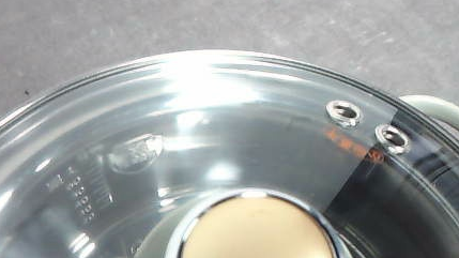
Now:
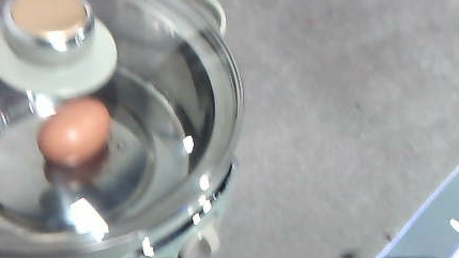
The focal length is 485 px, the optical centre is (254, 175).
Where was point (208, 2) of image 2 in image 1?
out of view
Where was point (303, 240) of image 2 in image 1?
out of view
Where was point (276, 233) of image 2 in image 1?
out of view
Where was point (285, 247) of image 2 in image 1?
out of view
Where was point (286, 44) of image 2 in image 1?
out of view
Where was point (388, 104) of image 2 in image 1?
out of view
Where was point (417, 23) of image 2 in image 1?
out of view
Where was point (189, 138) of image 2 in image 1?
out of view
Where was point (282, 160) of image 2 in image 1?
out of view
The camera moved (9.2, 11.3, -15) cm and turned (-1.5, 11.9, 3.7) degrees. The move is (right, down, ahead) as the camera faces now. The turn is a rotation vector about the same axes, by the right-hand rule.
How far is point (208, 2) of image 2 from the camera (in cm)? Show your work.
Same point in image 1: out of view, so can't triangulate
Depth ≈ 41.0 cm
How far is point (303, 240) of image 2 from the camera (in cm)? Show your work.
Same point in image 1: out of view, so can't triangulate
Depth ≈ 46.0 cm
